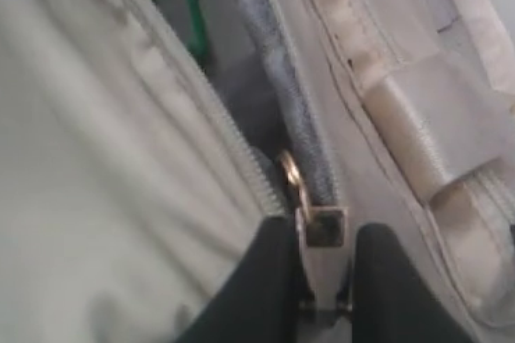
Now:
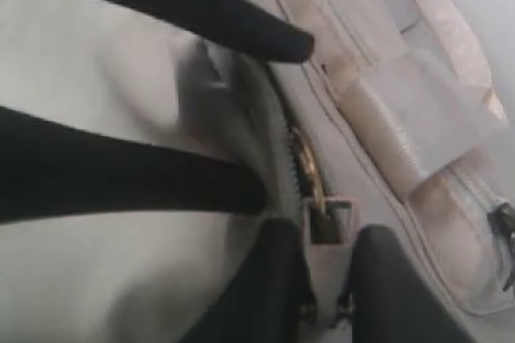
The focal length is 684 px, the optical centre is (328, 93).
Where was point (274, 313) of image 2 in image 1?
on the gripper
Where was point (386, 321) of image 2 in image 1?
on the gripper
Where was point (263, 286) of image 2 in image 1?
on the gripper
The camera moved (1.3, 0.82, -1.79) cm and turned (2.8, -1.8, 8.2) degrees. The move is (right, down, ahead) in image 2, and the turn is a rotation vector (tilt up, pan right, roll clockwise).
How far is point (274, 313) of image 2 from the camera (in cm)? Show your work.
Same point in image 1: it moves with the camera, so can't triangulate
Depth by eye ~ 8.6 cm
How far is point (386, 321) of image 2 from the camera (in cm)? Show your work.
Same point in image 1: it moves with the camera, so can't triangulate
Depth by eye ~ 8.6 cm
